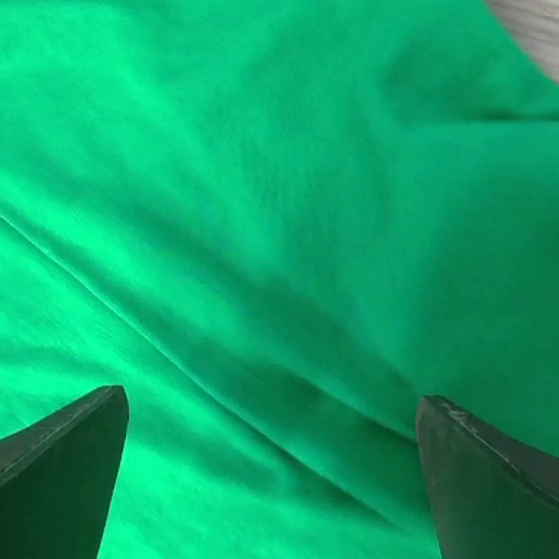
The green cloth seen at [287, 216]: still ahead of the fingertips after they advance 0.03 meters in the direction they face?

yes

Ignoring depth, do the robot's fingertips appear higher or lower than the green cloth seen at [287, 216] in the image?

lower

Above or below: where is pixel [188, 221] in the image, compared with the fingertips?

above

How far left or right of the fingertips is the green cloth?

right: 0.005 meters

